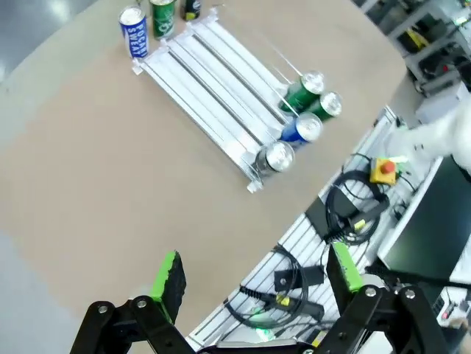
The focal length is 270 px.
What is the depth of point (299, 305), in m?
0.670
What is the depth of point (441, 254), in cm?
75.9
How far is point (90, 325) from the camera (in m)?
0.084
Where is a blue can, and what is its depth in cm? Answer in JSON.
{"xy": [303, 130], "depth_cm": 44.1}
